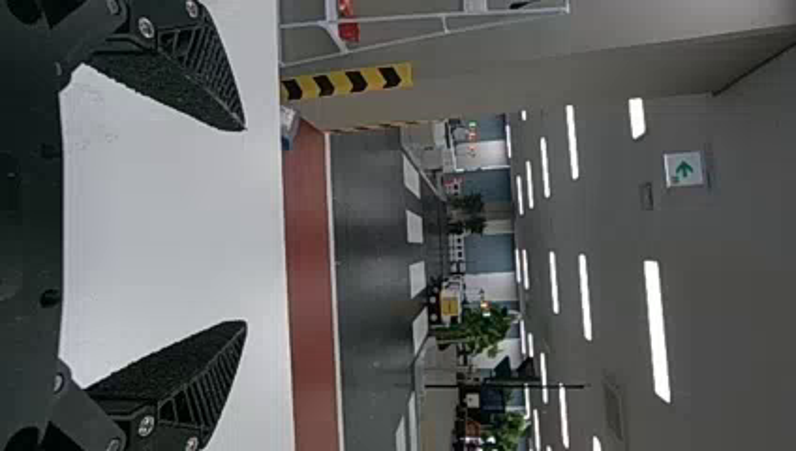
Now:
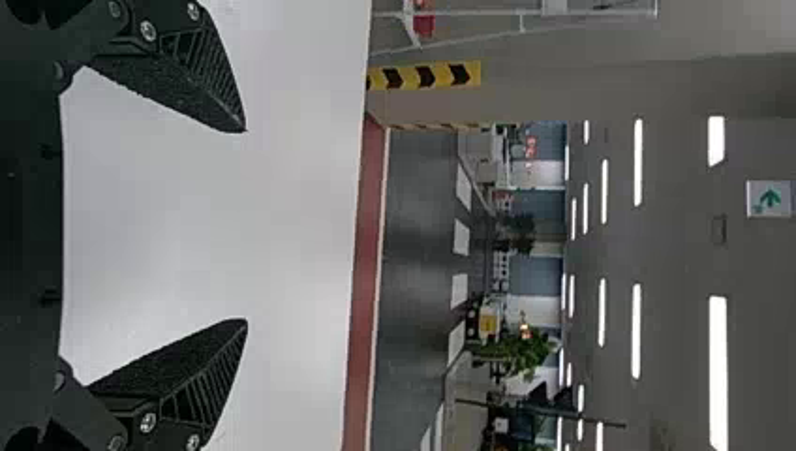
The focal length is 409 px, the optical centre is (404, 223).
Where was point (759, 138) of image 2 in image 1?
[672, 112]
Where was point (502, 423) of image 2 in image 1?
[473, 398]
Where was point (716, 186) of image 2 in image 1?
[642, 156]
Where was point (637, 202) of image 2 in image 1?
[575, 175]
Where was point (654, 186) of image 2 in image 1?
[588, 160]
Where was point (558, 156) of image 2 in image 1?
[500, 136]
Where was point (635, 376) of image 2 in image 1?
[588, 338]
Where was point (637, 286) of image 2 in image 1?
[582, 256]
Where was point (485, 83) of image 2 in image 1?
[416, 84]
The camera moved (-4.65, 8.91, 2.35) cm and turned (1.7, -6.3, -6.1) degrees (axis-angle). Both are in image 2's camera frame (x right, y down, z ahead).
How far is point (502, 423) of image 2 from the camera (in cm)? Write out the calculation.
Match in image 1: (473, 398)
Lens distortion: small
With the camera's turn undone = (473, 398) rotated by (-1.7, 6.3, 6.1) degrees = (501, 426)
Parallax in y = 426 − 423 = 3 px, too small to triangulate
Depth ≈ 1100.2 cm
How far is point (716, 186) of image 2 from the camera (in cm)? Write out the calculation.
Match in image 1: (642, 156)
Lens distortion: small
With the camera's turn undone = (642, 156) rotated by (-1.7, 6.3, 6.1) degrees = (711, 194)
Parallax in y = 194 − 186 = 8 px, too small to triangulate
Depth ≈ 364.0 cm
